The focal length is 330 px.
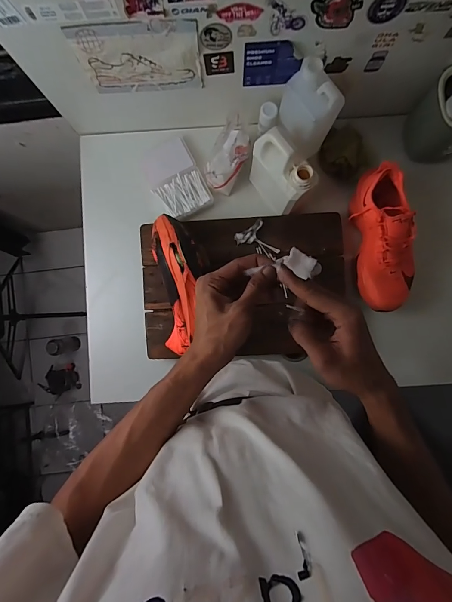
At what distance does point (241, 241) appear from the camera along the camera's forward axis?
66.7 cm

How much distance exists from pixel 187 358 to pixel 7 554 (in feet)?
0.68

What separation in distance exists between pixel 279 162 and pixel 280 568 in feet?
1.82

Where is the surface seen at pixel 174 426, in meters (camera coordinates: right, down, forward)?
(-0.058, 0.141, 0.368)

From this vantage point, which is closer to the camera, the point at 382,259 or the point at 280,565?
the point at 280,565

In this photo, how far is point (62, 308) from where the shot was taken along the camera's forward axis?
60.19 inches

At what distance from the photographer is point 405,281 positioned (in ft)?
2.13

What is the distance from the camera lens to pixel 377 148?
2.398ft

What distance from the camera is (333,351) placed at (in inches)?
13.20

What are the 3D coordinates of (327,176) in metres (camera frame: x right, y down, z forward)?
(0.226, -0.278, 0.728)

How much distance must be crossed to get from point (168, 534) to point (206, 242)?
519 mm

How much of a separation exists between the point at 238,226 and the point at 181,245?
0.16m

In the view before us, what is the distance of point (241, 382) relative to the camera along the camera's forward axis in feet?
1.54

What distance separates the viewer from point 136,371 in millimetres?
794

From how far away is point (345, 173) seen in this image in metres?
0.70

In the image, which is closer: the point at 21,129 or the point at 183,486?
the point at 183,486

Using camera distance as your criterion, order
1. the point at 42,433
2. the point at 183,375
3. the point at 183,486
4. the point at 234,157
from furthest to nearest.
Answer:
the point at 42,433
the point at 234,157
the point at 183,375
the point at 183,486

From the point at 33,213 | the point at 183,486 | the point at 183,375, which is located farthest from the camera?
the point at 33,213

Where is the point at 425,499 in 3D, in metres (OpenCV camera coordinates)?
(0.202, 0.201, 0.332)

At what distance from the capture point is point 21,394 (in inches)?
59.53

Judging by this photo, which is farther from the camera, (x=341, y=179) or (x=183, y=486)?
(x=341, y=179)

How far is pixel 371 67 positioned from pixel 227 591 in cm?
74.4

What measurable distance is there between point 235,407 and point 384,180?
548 millimetres
